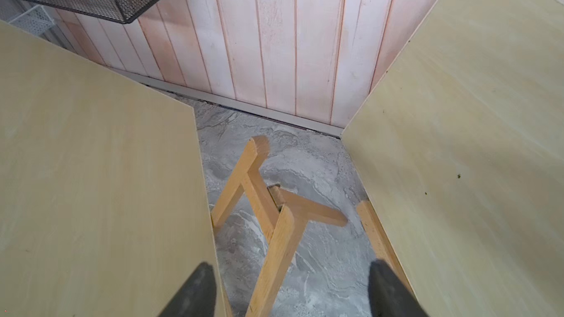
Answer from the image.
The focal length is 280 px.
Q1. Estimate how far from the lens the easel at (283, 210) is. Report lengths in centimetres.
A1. 22.1

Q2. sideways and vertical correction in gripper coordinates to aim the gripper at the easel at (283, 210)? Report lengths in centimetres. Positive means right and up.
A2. [-1.0, -7.2]

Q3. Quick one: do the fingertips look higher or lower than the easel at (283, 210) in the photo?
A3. lower

